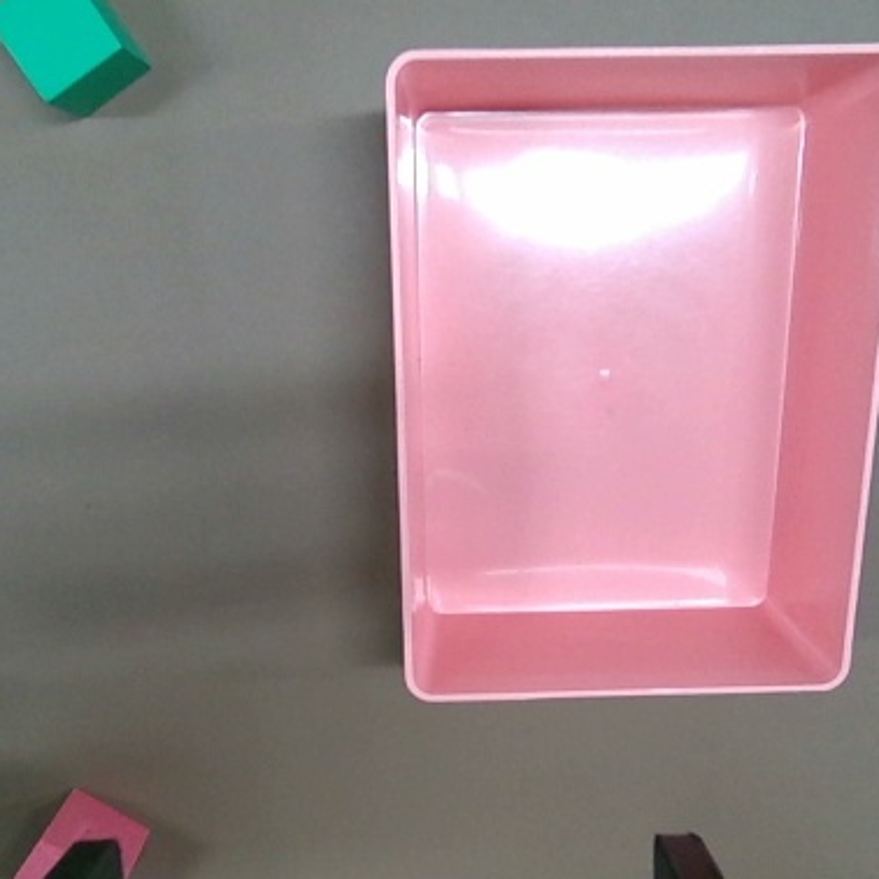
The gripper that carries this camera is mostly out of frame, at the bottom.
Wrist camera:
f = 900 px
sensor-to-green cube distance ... 44 centimeters
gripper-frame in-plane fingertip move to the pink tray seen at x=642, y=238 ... right: 13 centimeters; up: 18 centimeters
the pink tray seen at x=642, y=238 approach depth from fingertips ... 37 centimeters
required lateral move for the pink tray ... right
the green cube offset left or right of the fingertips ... left: 18 centimeters
